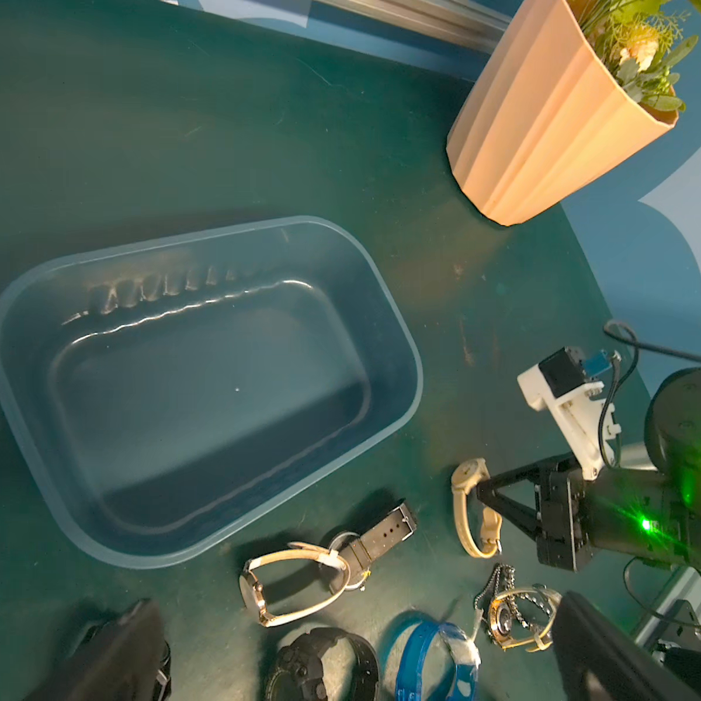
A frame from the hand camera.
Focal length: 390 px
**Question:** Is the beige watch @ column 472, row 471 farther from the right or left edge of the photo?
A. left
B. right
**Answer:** A

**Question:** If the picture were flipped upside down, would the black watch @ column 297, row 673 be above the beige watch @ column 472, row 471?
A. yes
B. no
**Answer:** A

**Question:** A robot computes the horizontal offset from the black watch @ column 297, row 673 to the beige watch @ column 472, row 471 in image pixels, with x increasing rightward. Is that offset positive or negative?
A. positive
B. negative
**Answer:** A

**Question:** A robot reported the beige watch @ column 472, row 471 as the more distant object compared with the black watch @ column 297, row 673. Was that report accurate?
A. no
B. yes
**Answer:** B

